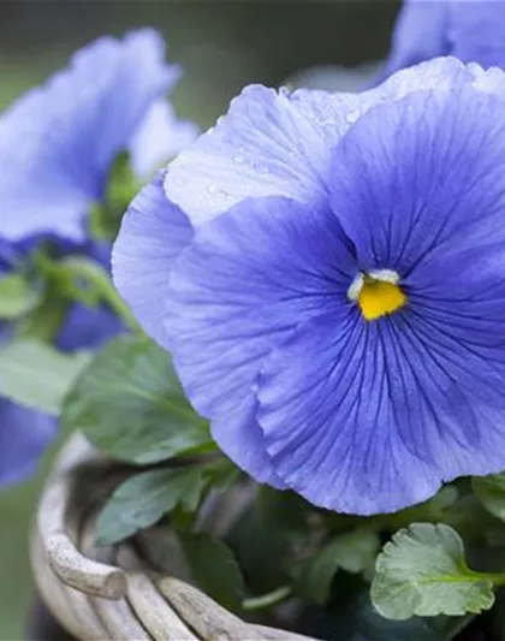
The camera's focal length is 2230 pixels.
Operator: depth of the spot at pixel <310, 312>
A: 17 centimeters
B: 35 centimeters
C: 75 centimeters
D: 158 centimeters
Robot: B
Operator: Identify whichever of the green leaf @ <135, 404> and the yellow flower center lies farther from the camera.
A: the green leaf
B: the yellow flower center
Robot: A
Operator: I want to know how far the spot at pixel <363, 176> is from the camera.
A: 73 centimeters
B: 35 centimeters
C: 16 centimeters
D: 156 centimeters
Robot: B
